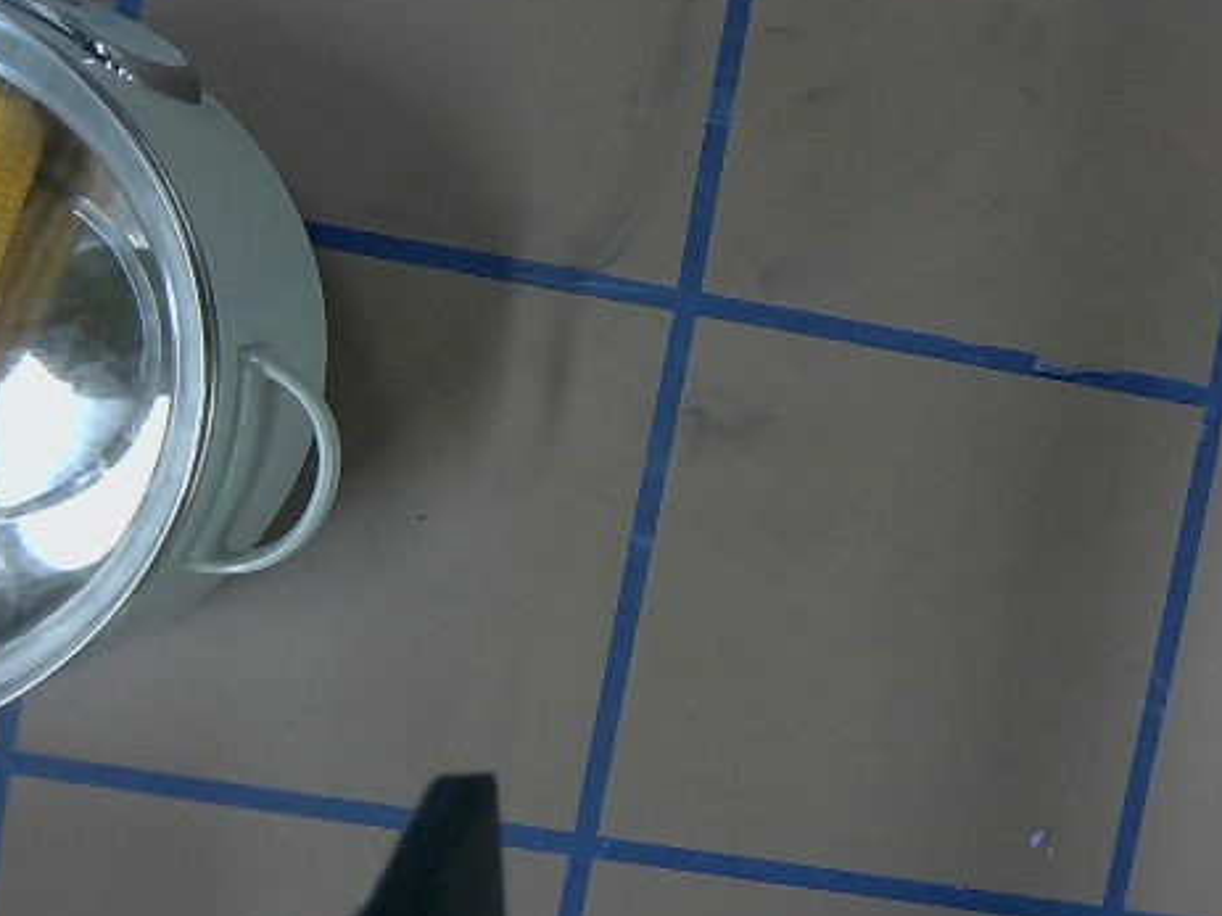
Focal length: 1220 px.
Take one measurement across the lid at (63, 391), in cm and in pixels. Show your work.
True span ≈ 19.1 cm
Edge pixels: (63, 40), (63, 661)
Span in the image = 661 - 40 = 621 px
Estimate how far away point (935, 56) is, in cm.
52.1
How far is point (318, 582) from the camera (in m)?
0.511
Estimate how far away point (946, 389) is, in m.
0.529
